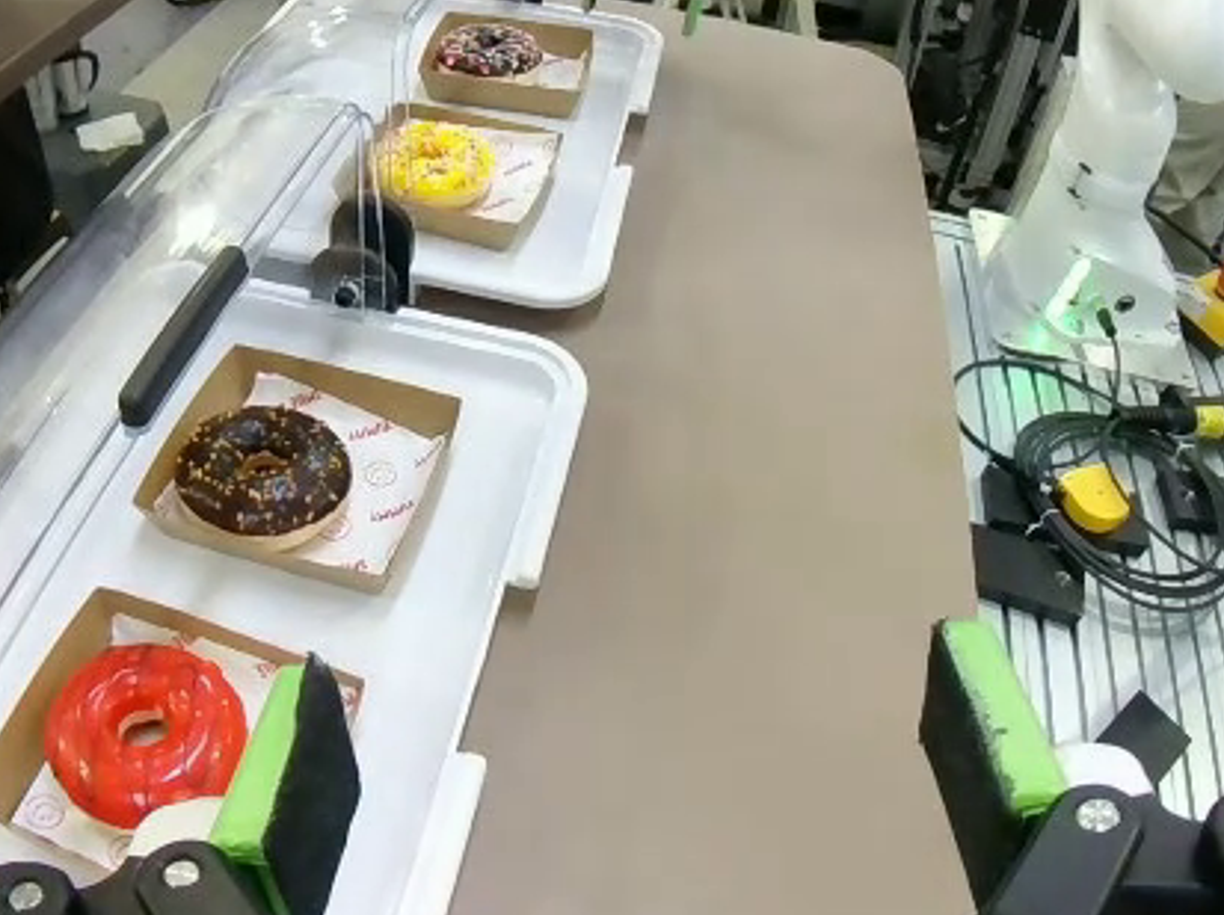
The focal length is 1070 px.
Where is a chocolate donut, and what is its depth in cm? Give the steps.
Position in the image: (262, 472)
Edge pixels: (184, 447), (345, 500)
Size in the image = √((345 - 184)² + (500 - 447)²) = 169 px
True size ≈ 9.0 cm
Distance from the camera = focal length · true size / size in the image = 1070 · 9.0 / 169 = 57.0 cm
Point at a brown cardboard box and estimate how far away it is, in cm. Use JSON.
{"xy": [428, 413], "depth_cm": 60.0}
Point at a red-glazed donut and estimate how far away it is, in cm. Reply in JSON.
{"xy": [137, 688], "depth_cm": 43.4}
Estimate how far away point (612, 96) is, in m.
0.92
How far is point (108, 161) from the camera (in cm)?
164.4
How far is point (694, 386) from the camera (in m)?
0.68
